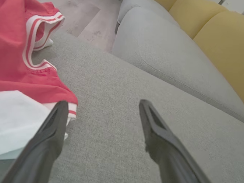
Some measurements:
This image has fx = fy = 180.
nearer to lens (the spot at pixel x=221, y=85 / the spot at pixel x=190, y=145) ... spot at pixel x=190, y=145
the spot at pixel x=95, y=18 depth value (cm) ... 179.8
the spot at pixel x=125, y=28 depth (cm) ... 106.1
depth reading for the spot at pixel x=207, y=89 (cm) ... 68.4
